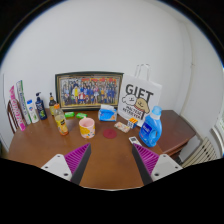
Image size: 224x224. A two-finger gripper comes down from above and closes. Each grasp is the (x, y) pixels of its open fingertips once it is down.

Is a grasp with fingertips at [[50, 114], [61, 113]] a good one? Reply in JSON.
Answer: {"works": false, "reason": "misses"}

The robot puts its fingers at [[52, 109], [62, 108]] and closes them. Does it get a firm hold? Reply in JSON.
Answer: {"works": true}

